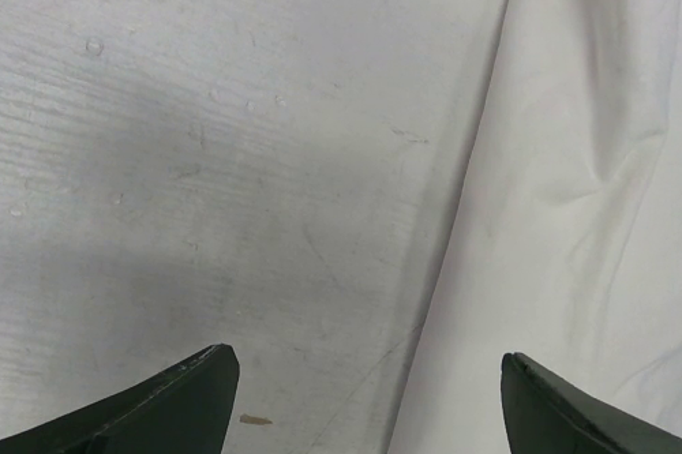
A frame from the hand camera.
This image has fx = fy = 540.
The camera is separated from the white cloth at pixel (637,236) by 26.4 centimetres.
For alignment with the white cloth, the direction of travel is right.
